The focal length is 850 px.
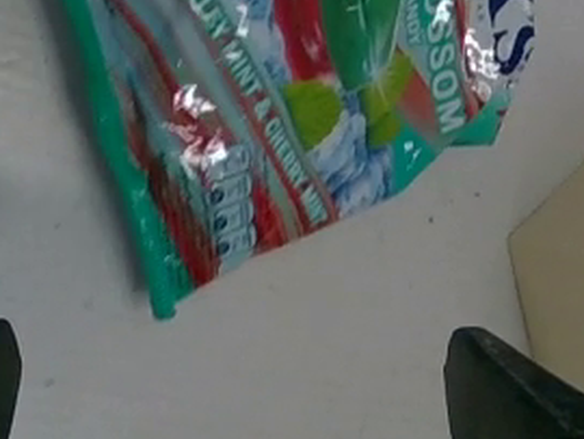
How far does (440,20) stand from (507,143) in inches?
3.60

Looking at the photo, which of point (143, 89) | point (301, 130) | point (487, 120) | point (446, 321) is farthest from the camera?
point (446, 321)

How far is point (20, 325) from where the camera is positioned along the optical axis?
0.695ft

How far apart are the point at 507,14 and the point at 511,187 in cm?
9.2

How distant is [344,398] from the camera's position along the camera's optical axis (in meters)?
0.300

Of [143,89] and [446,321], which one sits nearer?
[143,89]

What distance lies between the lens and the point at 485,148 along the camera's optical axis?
322mm

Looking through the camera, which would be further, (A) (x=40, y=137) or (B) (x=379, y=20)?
(B) (x=379, y=20)

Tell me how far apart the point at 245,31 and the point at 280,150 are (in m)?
0.035

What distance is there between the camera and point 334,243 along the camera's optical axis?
28.0 cm

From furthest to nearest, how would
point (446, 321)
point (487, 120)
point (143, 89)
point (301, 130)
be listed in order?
point (446, 321) > point (487, 120) > point (301, 130) > point (143, 89)

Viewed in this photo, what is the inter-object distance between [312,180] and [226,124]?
0.120ft

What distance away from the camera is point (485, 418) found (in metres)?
0.123

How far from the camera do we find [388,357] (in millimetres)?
311

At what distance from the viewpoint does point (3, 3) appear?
7.57 inches

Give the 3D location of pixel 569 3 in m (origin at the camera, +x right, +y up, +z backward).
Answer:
(0.108, 0.084, -0.337)

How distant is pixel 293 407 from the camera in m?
0.284

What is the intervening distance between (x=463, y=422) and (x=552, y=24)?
0.774ft

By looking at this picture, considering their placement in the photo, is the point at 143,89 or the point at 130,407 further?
the point at 130,407

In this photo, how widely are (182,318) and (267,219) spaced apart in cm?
4.0

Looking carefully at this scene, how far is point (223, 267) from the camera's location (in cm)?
23.6

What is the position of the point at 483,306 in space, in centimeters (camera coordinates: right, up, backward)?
(7.7, -3.5, -34.3)

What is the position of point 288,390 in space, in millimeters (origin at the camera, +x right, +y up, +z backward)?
(-1, -57, -280)
